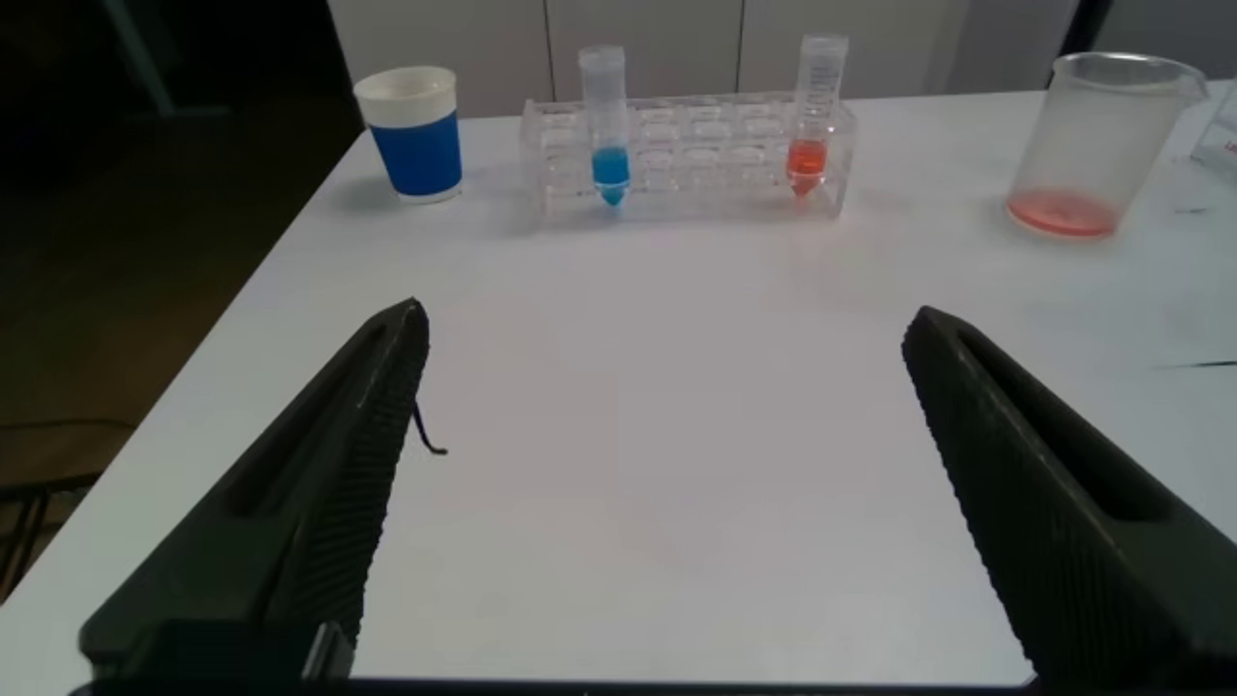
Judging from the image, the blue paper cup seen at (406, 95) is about 107 millimetres long.
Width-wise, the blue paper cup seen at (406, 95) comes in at 66 millimetres.
